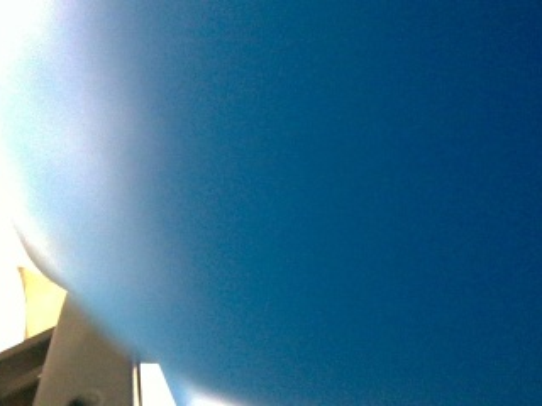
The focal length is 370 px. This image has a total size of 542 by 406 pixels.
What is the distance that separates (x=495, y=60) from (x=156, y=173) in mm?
45

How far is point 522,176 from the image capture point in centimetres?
4.6

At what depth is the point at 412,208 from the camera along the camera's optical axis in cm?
4.9

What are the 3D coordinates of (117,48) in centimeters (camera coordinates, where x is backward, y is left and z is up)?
(-4.5, 1.9, 2.0)

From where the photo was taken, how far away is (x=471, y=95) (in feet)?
0.142

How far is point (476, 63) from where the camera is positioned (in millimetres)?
42

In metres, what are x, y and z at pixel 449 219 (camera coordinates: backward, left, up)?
(-0.049, -0.023, -0.002)

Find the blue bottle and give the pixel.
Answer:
(358, 210)

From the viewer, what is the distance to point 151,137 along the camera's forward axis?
51mm

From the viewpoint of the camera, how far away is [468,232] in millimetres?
49

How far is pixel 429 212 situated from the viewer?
0.161 ft

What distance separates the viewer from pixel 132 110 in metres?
0.049
